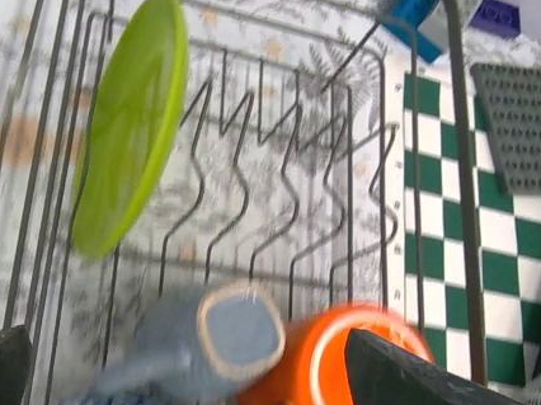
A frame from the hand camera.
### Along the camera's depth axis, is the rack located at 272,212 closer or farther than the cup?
farther

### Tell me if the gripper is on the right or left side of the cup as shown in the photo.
left

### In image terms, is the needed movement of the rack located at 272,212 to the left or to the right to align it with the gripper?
left

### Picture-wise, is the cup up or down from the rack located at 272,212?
down

